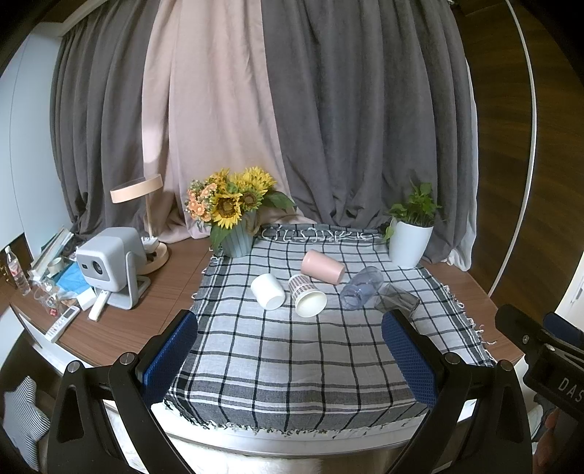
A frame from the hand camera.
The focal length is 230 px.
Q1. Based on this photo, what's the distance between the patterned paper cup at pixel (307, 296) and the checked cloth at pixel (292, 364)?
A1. Roughly 15.5 cm in a straight line.

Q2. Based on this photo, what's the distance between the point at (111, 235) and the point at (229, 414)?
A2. Roughly 51.8 cm in a straight line.

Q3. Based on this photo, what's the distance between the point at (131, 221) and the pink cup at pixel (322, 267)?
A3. Roughly 85.0 cm in a straight line.

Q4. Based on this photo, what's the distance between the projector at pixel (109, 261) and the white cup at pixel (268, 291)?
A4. Roughly 38.6 cm in a straight line.

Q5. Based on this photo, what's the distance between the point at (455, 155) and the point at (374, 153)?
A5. Roughly 27.0 cm in a straight line.

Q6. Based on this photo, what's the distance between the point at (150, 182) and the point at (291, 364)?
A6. Roughly 59.3 cm in a straight line.

